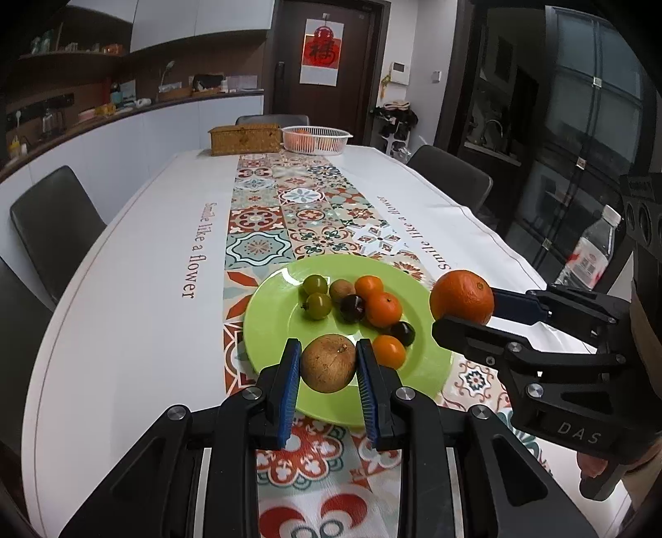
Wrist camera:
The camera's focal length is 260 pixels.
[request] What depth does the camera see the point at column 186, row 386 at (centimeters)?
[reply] 19.6 cm
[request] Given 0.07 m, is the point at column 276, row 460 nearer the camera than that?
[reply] no
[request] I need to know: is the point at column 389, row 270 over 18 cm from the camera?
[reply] yes
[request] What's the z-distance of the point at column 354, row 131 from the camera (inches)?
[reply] 83.1 in
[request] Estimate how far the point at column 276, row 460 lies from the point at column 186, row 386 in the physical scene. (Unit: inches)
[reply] 4.2 in
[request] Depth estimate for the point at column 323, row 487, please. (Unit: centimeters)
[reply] 14.8 cm
